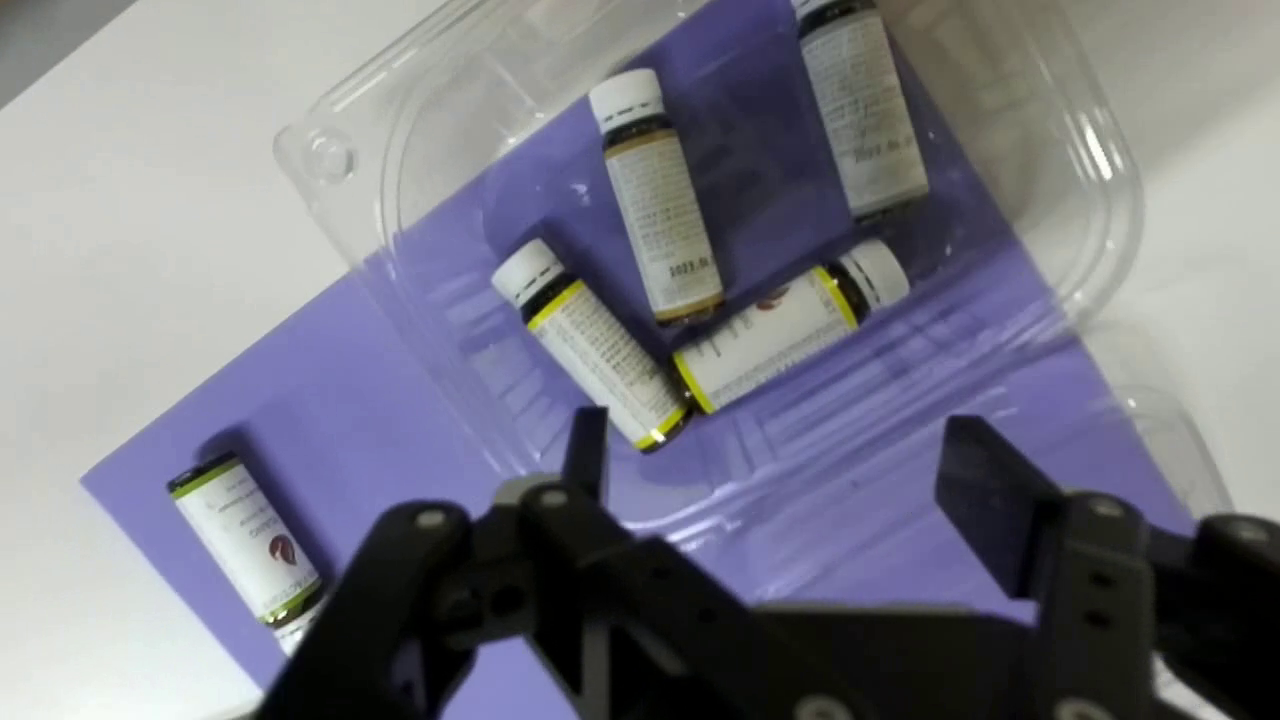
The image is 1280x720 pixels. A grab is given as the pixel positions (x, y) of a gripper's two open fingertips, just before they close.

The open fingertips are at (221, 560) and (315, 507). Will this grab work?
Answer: Yes

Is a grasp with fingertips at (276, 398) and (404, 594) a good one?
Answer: No

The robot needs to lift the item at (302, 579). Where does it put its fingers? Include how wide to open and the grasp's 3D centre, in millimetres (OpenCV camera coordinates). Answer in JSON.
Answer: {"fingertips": [[202, 436], [326, 631]], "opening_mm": 86, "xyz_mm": [-141, 64, 273]}

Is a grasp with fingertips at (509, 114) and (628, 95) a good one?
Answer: No

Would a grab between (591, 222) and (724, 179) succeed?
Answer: Yes

